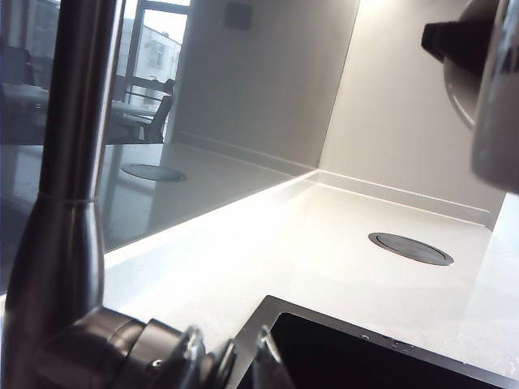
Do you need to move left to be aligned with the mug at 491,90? No.
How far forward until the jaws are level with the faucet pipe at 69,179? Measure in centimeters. Looks like 7.4cm.
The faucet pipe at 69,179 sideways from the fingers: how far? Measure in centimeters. 7.4cm to the left, roughly.
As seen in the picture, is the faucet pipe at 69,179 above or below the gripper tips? In the picture, the faucet pipe at 69,179 is above the gripper tips.
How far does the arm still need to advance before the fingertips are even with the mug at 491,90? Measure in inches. Roughly 1.9in ahead of the tips.
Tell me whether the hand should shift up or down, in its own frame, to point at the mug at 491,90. Move up.
